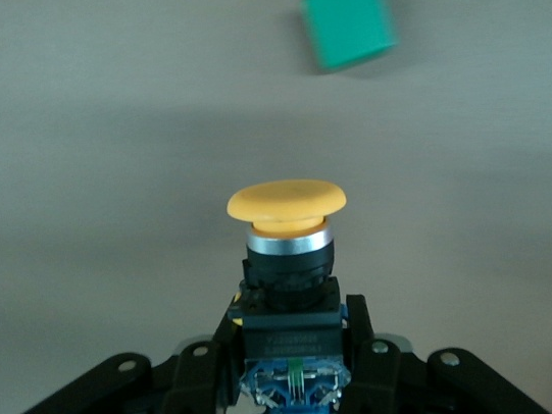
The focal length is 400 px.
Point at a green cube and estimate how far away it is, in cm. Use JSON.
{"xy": [346, 15], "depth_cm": 25.8}
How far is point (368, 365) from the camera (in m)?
0.11
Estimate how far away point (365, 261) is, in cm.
34.0
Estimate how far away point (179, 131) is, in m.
0.33
